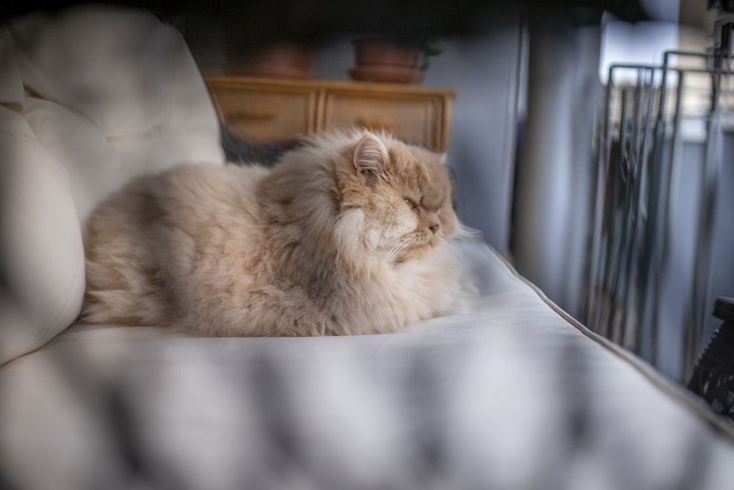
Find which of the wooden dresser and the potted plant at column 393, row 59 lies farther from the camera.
wooden dresser
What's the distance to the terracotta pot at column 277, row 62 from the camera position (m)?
1.2
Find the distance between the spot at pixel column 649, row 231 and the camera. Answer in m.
1.2
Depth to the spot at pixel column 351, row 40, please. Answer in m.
1.2
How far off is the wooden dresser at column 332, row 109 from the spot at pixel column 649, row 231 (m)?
0.9
